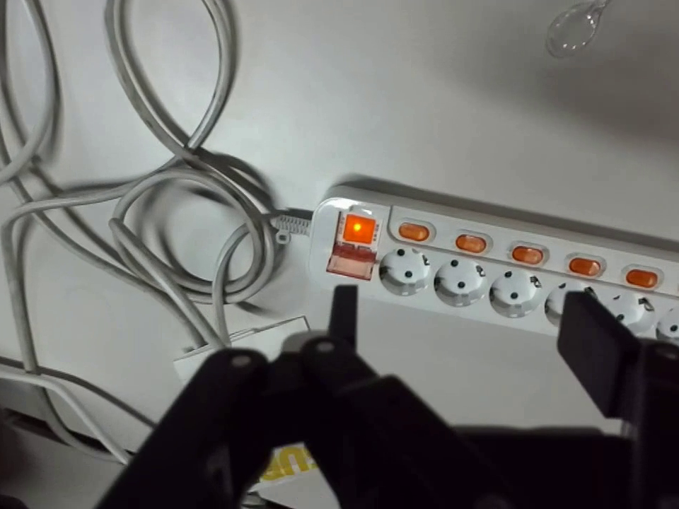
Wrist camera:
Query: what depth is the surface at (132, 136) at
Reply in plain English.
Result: The camera is separated from the surface at (132, 136) by 41.6 cm.
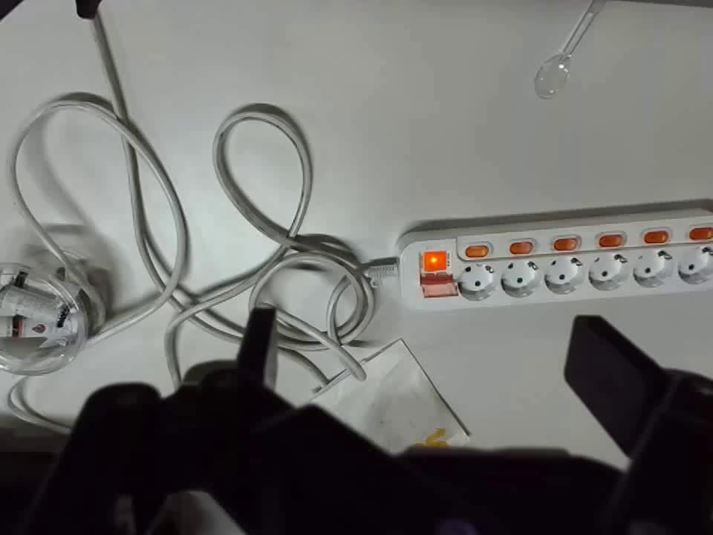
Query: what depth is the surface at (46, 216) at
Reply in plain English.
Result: The camera is separated from the surface at (46, 216) by 53.7 cm.
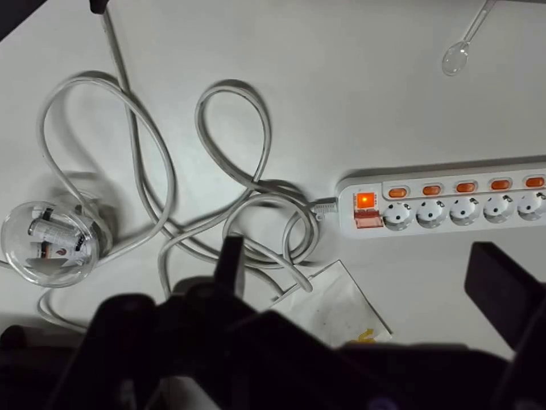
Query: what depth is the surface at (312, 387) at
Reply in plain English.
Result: The camera is separated from the surface at (312, 387) by 7.5 cm.
